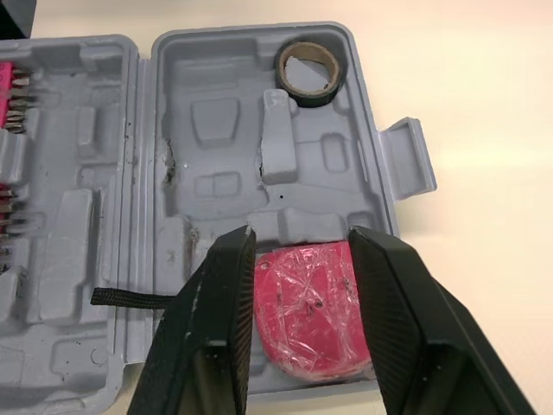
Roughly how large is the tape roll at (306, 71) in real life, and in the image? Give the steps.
True size: about 4.4 cm
Opposite edges: (280, 48), (334, 96)
Size in the image = sqrt((334 - 280)^2 + (96 - 48)^2) = 72 px
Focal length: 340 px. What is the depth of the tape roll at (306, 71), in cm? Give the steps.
Distance from the camera = focal length * true size / size in the image = 340 * 4.4 / 72 = 20.8 cm
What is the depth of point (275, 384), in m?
0.148
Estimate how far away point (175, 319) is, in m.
0.063
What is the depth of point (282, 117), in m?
0.187
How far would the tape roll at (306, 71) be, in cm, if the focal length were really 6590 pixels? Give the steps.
Distance from the camera = focal length * true size / size in the image = 6590 * 4.4 / 72 = 402.7 cm
